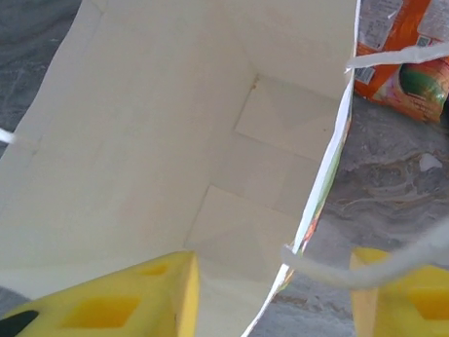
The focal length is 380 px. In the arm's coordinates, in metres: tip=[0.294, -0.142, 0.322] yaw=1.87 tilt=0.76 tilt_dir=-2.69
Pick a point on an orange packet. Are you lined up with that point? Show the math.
Orange packet: pixel (422, 2)
Where the gripper would land, going straight down: (314, 250)
Gap right in the picture ~ 0.120 m
Gap up in the picture ~ 0.238 m
Picture right, in the arm's axes = (cos(yaw), sin(yaw)) = (cos(1.87), sin(1.87)) = (-0.295, 0.956)
Picture up, in the arm's axes = (-sin(yaw), cos(yaw)) = (-0.956, -0.295)
Move = gap right * picture right + gap up * picture up = 0.120 * (-0.295, 0.956) + 0.238 * (-0.956, -0.295) = (-0.263, 0.045) m
New position = tip + move = (0.294, -0.142) + (-0.263, 0.045) = (0.031, -0.097) m
Distance to move = sqrt((-0.263)**2 + 0.045**2) = 0.267 m
Lined up (within 0.02 m)? 0.267 >= 0.02, so no
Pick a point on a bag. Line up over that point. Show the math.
Bag: pixel (188, 156)
Where the gripper would land, going straight down: (314, 250)
Gap right in the picture ~ -0.104 m
Gap up in the picture ~ 0.080 m
Picture right, in the arm's axes = (cos(yaw), sin(yaw)) = (cos(1.87), sin(1.87)) = (-0.295, 0.956)
Picture up, in the arm's axes = (-sin(yaw), cos(yaw)) = (-0.956, -0.295)
Move = gap right * picture right + gap up * picture up = -0.104 * (-0.295, 0.956) + 0.080 * (-0.956, -0.295) = (-0.046, -0.123) m
New position = tip + move = (0.294, -0.142) + (-0.046, -0.123) = (0.248, -0.265) m
Distance to move = sqrt((-0.046)**2 + (-0.123)**2) = 0.131 m
Lined up already (within 0.02 m)? 0.131 >= 0.02, so no
